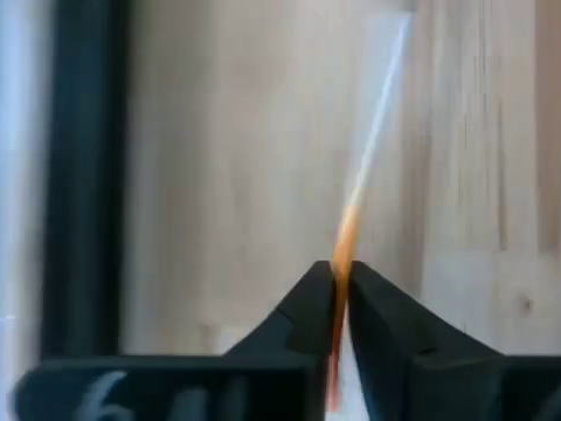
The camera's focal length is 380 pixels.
- camera to the surface at (338, 393) distance pls
(in centimetres) A rough figure will do. Write numbers in words.
- twelve centimetres
- The orange-handled fork located at (375, 129) and the surface at (327, 197): distance? (in centimetres) A rough figure will do. Write numbers in words.
- three centimetres
- How far from the camera would you say the orange-handled fork located at (375, 129) is? (in centimetres) A rough figure will do. Write numbers in words.
- twelve centimetres
- Could you tell me how far apart the surface at (392, 178) and the surface at (149, 233) really are? (in centimetres) A rough figure will do. Write numbers in words.
- eight centimetres
- Give me the depth of the surface at (505, 80). (in centimetres) A rough figure will do. Write numbers in words.
- eleven centimetres
- How far is the surface at (327, 197) from me, looking through this camera? (in centimetres) A rough figure will do. Write numbers in words.
- twelve centimetres
- If you measured straight from the surface at (20, 177) to the surface at (338, 393) with a ruler, what would you get? (in centimetres) A rough figure will do. Write numbers in words.
- twelve centimetres
